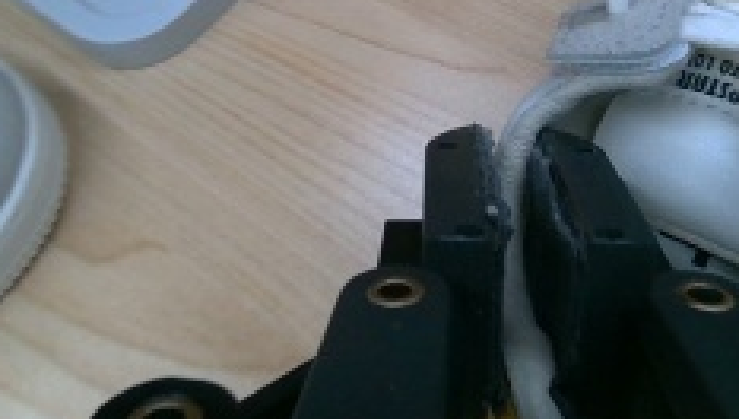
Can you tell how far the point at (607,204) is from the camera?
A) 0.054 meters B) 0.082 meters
B
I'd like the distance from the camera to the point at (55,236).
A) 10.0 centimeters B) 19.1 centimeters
B
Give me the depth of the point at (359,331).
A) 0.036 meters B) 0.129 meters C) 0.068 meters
C
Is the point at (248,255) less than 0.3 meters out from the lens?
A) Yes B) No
A
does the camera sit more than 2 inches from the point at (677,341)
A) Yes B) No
A
